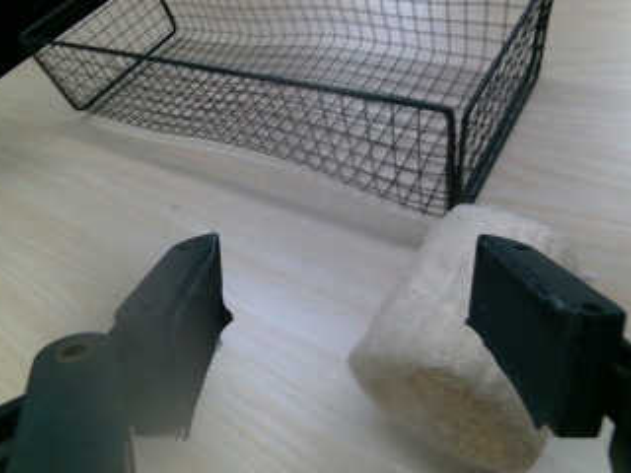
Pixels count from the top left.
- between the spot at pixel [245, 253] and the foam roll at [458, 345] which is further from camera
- the spot at pixel [245, 253]
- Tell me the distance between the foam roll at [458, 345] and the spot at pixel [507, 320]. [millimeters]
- roughly 46 millimetres
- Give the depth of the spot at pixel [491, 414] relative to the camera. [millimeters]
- roughly 123 millimetres
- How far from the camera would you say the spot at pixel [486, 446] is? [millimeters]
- roughly 136 millimetres
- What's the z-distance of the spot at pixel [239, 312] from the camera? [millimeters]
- roughly 229 millimetres
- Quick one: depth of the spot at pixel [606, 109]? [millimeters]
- roughly 256 millimetres
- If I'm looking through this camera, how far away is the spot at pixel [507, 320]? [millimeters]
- roughly 83 millimetres
